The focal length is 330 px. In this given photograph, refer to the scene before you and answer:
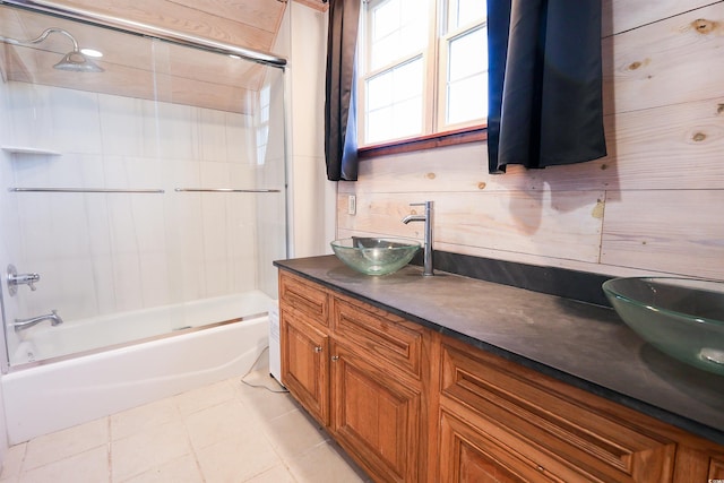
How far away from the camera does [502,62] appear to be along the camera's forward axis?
1129 millimetres

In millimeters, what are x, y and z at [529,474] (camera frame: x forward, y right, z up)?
(705, 356, -494)

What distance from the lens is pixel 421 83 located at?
1.61 metres

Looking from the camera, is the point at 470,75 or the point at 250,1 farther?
the point at 250,1

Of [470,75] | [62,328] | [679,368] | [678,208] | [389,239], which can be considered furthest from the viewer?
[62,328]

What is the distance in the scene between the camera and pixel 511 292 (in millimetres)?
1152

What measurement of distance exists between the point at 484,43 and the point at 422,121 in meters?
0.39

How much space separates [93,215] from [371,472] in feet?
7.73

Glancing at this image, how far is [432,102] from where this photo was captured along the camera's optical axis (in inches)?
60.3

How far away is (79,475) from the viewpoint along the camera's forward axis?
4.33ft

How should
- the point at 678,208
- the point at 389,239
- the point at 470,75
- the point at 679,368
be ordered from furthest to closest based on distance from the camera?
the point at 389,239 > the point at 470,75 > the point at 678,208 > the point at 679,368

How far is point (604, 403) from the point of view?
58 cm

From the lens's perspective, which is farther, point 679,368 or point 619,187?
point 619,187

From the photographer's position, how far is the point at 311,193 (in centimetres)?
221

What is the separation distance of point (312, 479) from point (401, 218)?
119 cm

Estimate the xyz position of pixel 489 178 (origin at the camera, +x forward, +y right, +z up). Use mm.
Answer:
(1302, 498, 248)

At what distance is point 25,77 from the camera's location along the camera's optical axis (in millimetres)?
1917

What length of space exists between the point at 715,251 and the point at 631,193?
0.23 m

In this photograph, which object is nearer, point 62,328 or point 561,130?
point 561,130

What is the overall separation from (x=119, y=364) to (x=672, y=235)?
7.63 ft

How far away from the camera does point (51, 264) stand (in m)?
2.11

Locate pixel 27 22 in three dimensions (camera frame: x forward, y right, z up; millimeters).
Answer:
(1707, -1717, 1127)

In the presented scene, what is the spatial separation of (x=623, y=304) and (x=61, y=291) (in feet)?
9.46
